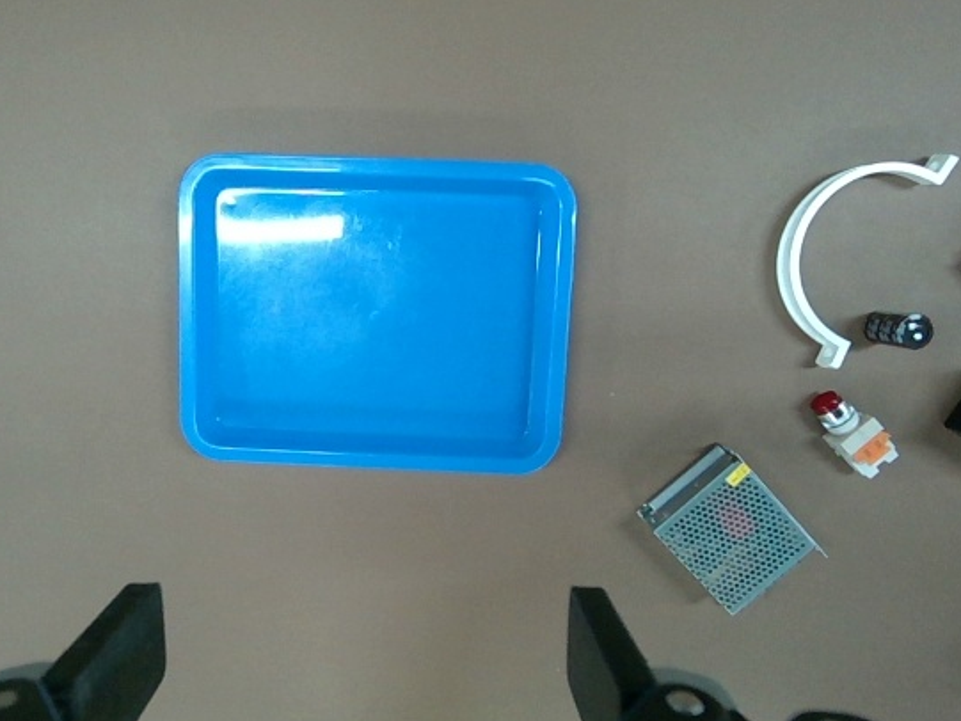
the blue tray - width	33.2 cm.
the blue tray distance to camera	61.4 cm.
